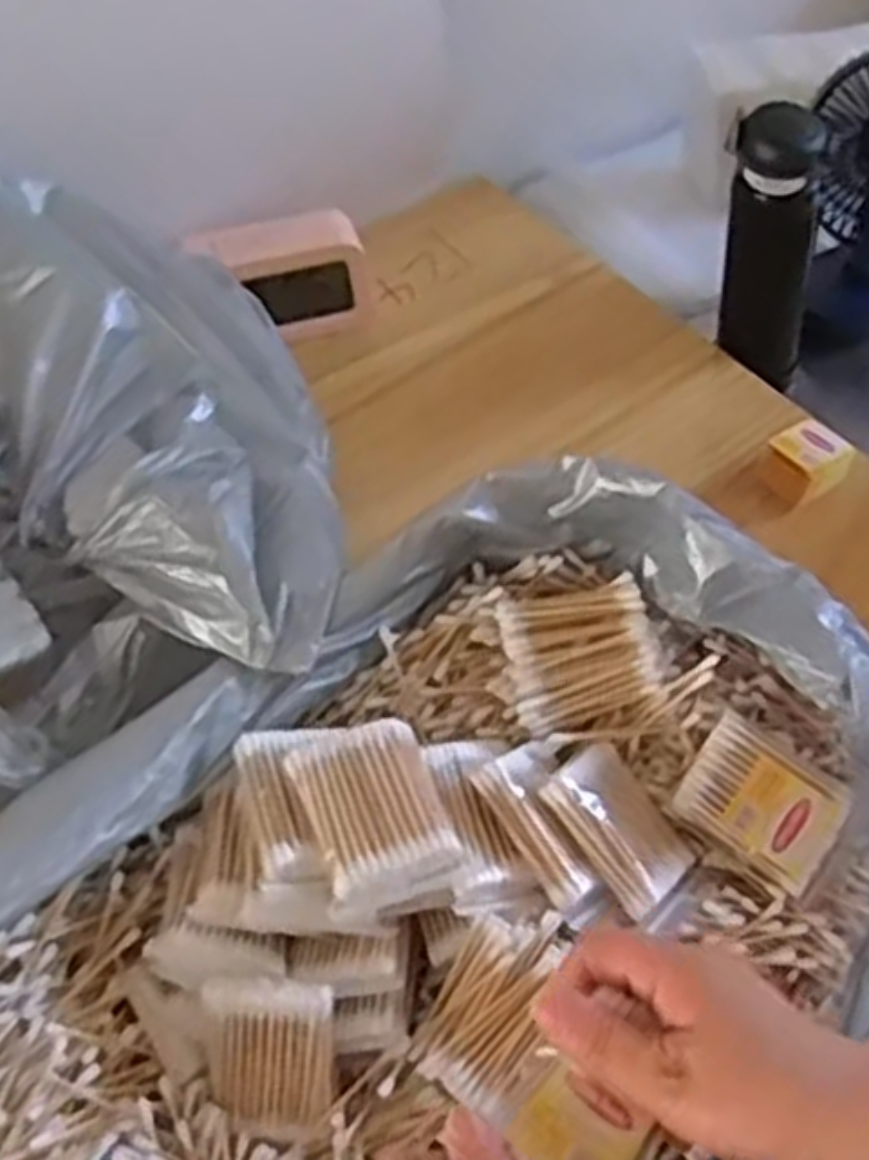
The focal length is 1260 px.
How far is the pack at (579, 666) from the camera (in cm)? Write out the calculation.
Endpoints: (504, 672), (655, 634)
Real size ≈ 7.7 cm
Apparent size = sqrt((655 - 504)^2 + (672 - 634)^2) = 156 px
Depth = focal length * real size / apparent size = 1260 * 7.7 / 156 = 62.2 cm
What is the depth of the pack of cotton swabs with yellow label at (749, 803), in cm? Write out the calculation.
Endpoints: (694, 759), (830, 850)
Real size ≈ 7.7 cm
Apparent size = sqrt((830 - 694)^2 + (850 - 759)^2) = 164 px
Depth = focal length * real size / apparent size = 1260 * 7.7 / 164 = 59.2 cm
